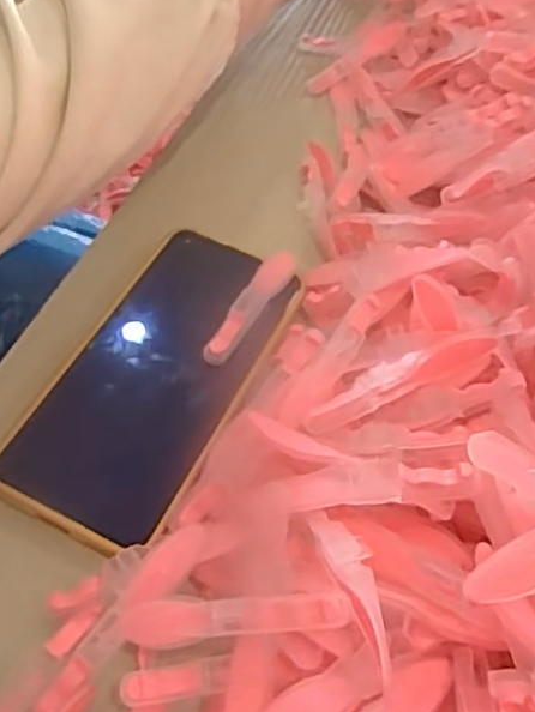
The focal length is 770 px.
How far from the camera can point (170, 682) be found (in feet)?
0.81

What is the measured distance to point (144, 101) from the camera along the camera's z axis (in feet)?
1.11

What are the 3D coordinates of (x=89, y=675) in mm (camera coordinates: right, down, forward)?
(-60, 106, 262)

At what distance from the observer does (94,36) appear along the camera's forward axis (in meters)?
0.31

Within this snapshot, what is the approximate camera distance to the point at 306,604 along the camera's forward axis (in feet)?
0.76

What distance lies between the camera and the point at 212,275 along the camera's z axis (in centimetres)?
47.0

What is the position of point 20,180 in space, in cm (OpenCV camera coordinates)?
(-9.9, -7.1, 30.0)

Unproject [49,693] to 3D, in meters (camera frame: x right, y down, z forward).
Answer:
(-0.073, 0.111, 0.261)

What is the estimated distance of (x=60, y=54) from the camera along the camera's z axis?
0.31 meters

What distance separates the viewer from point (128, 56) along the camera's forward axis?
1.069ft

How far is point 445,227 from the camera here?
0.36 metres

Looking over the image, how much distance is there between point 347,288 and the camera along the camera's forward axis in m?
0.35
